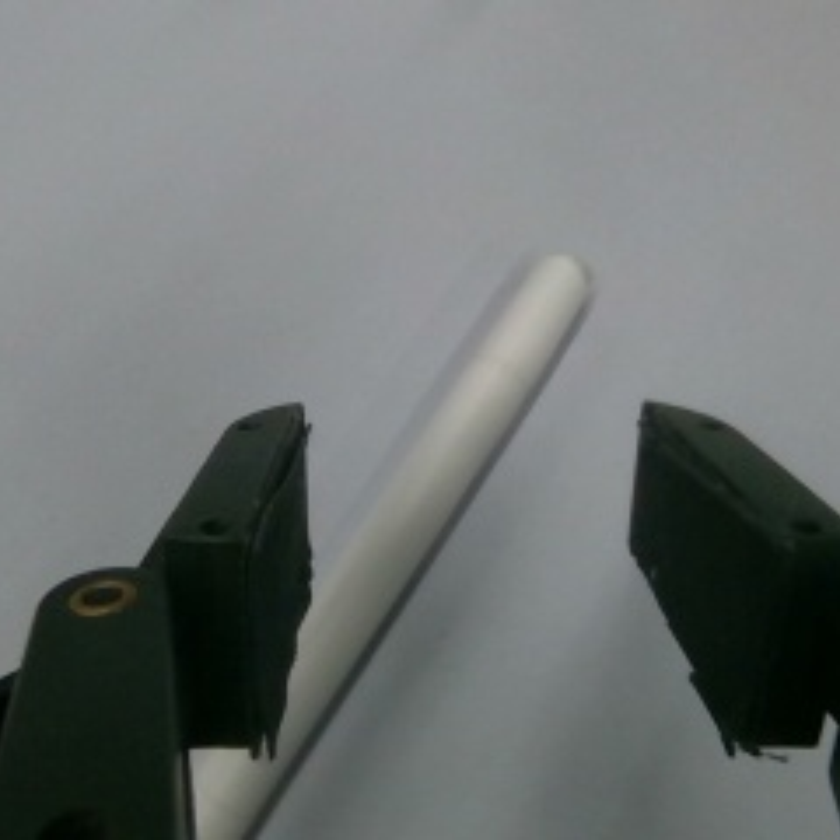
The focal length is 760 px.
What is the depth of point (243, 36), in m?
0.199
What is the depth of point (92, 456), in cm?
16.2
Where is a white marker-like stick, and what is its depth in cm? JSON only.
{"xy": [477, 414], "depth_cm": 15.7}
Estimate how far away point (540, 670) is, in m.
0.139
